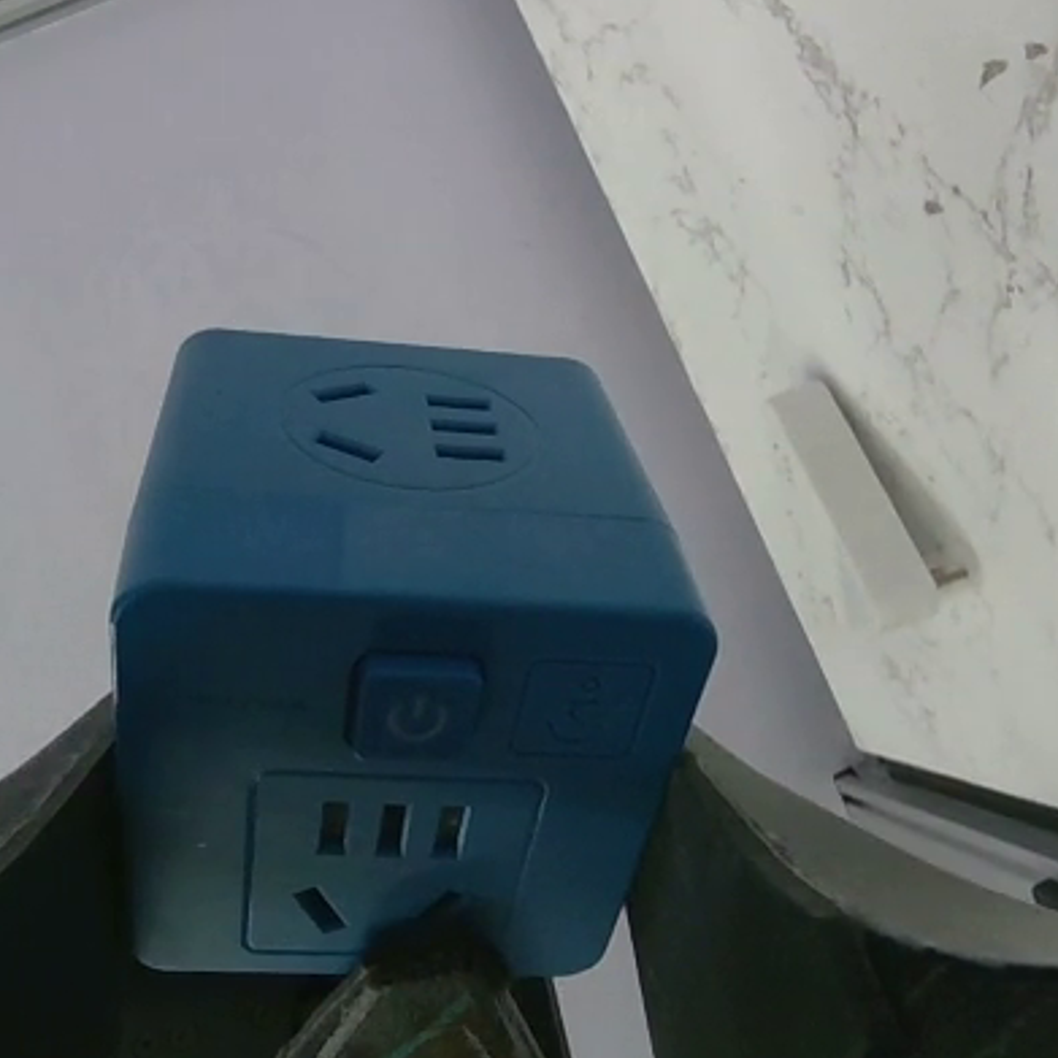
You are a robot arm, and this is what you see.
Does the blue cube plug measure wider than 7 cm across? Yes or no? No.
